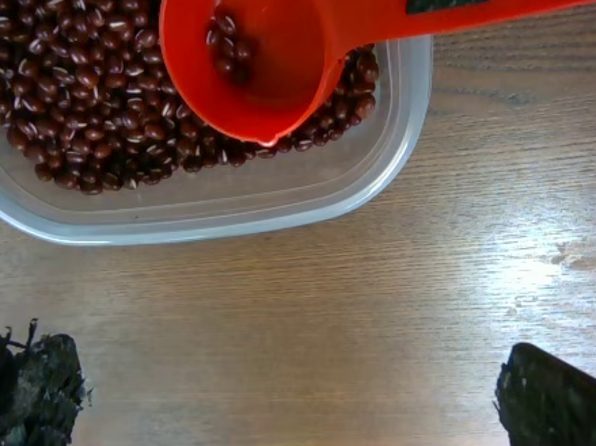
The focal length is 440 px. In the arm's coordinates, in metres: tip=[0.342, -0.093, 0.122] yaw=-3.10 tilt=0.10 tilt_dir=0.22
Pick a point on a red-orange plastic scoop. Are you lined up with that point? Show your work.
Red-orange plastic scoop: at (310, 19)
Going straight down, the gripper lands at: (313, 232)
Offset right in the image: about -0.004 m
Offset up in the image: about 0.063 m
Image right, in the arm's axes = (cos(yaw), sin(yaw)) = (cos(-3.10), sin(-3.10)) = (-0.999, -0.042)
Image up, in the arm's axes = (-sin(yaw), cos(yaw)) = (0.042, -0.999)
Move = offset right * image right + offset up * image up = -0.004 * (-0.999, -0.042) + 0.063 * (0.042, -0.999) = (0.007, -0.063) m
Goal = tip + move = (0.342, -0.093) + (0.007, -0.063) = (0.349, -0.156) m
Distance to move = sqrt(0.007^2 + (-0.063)^2) = 0.063 m
Lined up (within 0.02 m)? 0.063 >= 0.02, so no
